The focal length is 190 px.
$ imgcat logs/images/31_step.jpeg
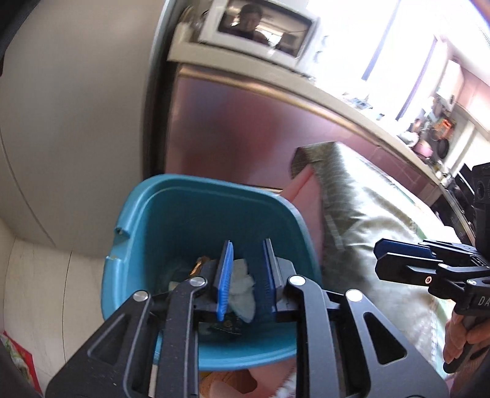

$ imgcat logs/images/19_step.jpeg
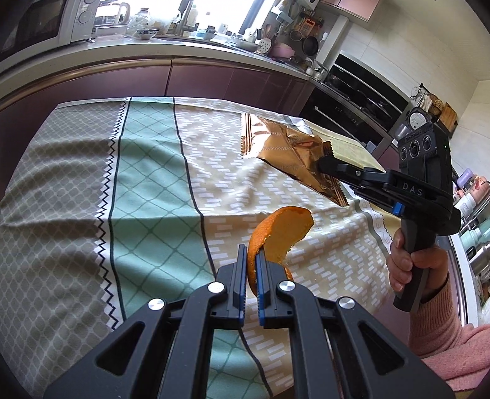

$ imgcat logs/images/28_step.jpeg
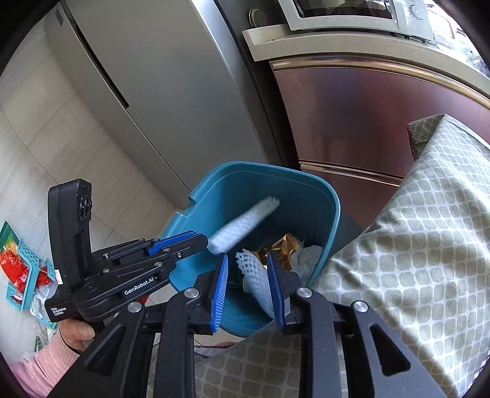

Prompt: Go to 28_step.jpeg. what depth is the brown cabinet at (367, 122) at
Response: Approximately 0.331 m

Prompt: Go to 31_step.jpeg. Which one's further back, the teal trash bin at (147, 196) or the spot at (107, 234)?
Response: The spot at (107, 234)

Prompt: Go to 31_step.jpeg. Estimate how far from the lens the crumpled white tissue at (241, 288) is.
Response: Approximately 0.256 m

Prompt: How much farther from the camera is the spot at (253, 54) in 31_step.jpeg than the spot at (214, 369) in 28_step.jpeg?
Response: 0.382 m

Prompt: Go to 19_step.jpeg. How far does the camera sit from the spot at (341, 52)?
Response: Approximately 1.432 m

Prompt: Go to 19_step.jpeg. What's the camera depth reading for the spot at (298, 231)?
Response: Approximately 0.140 m

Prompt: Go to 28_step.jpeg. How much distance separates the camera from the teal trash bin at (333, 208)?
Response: Approximately 0.180 m

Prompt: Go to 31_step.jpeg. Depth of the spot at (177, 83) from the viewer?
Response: Approximately 0.336 m

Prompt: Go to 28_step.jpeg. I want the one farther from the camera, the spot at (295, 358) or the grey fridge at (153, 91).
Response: The grey fridge at (153, 91)

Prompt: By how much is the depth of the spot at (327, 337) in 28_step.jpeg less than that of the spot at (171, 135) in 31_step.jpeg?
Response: 0.378 m

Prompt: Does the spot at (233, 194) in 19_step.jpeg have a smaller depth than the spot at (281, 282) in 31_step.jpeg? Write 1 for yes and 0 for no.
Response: 0

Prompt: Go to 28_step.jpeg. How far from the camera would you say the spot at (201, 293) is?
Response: Approximately 0.081 m

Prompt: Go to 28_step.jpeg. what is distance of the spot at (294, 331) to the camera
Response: Approximately 0.067 m

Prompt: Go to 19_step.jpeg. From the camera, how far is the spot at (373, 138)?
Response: Approximately 1.364 m

